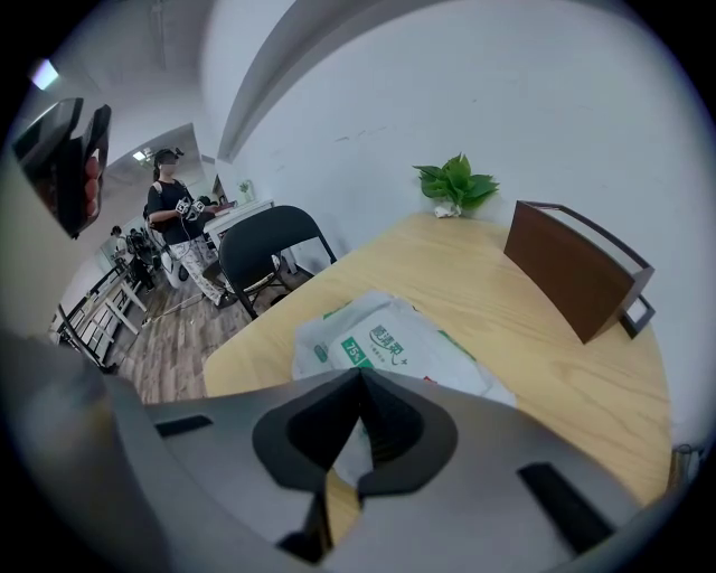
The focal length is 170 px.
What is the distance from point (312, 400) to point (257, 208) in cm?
159.1

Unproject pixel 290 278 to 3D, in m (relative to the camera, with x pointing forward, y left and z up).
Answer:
(1.705, 0.751, 0.066)

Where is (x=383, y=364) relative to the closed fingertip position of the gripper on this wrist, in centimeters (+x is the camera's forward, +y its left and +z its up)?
(0.7, -2.2, -0.4)

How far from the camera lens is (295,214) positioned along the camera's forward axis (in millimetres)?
706

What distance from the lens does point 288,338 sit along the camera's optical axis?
0.654ft

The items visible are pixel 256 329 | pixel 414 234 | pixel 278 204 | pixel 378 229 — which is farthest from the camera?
pixel 278 204

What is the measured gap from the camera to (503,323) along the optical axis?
161 mm

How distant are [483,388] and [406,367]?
62 millimetres

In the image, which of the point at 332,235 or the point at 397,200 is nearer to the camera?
the point at 397,200

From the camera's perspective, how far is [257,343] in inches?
7.85

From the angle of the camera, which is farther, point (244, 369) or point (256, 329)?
point (256, 329)

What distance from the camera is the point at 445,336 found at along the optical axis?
13.3cm

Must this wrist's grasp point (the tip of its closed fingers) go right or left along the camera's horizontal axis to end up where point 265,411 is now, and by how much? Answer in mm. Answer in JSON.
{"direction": "left", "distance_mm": 28}

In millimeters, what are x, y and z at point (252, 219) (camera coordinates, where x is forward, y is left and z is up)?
(605, 452, 267)

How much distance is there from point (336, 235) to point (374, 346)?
34.20 inches

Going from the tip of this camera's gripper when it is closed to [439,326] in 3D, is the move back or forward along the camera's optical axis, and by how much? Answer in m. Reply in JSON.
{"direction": "forward", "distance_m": 0.073}

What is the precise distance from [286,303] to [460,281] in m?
0.265

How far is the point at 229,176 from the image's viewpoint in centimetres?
183.7

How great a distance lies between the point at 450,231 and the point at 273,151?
3.977 ft

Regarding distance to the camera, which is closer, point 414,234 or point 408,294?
point 408,294

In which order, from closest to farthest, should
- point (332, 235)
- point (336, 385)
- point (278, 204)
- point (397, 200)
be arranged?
1. point (336, 385)
2. point (397, 200)
3. point (332, 235)
4. point (278, 204)

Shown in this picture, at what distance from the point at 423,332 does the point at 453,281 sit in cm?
13.7

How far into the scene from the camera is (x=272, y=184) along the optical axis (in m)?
1.122

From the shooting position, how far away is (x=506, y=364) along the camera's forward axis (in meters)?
0.128

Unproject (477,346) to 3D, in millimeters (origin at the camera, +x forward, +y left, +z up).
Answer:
(151, -121, -65)

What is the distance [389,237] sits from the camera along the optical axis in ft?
1.207

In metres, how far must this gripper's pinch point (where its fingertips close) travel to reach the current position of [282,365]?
0.112
